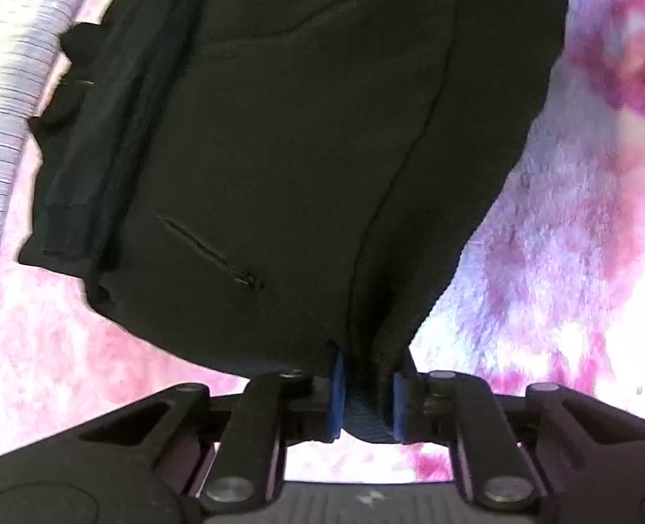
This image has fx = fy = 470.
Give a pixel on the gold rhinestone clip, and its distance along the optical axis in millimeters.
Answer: I can't answer that: there isn't a gold rhinestone clip in the photo.
the depth at the point at (245, 179)?
Answer: about 266 millimetres
At which pixel can you see a pink floral blanket, and how far away, in millimeters?
Answer: (581, 228), 174 millimetres
Between the point at (552, 423) and the point at (535, 238), how far is it?
Answer: about 127 millimetres
